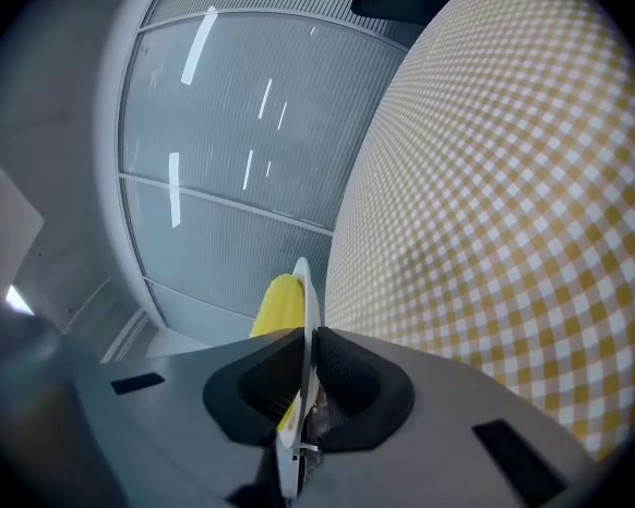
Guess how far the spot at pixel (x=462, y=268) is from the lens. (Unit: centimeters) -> 13.4 centimeters
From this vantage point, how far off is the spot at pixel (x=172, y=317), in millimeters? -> 1649 millimeters
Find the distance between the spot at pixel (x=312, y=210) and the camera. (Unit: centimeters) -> 90.4 centimeters
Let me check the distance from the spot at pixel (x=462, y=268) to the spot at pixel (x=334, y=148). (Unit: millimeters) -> 788 millimeters
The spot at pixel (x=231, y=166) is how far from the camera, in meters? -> 0.757 meters
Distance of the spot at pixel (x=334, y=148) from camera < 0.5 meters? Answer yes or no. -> No
